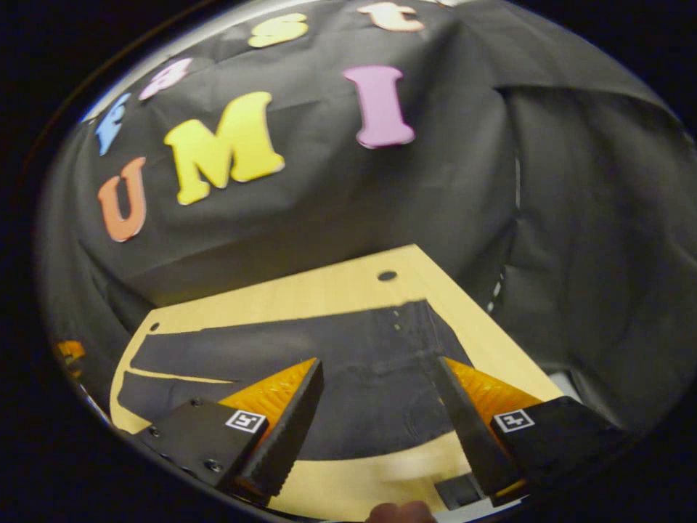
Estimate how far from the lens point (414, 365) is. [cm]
Depth: 31.5 cm.

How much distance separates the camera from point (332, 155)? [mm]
About 557 mm.

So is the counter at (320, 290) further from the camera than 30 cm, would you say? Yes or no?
Yes

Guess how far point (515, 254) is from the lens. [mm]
720 mm from the camera.

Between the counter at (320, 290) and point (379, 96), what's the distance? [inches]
I get 25.0 in.

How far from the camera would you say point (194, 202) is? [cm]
About 55.8 cm from the camera.

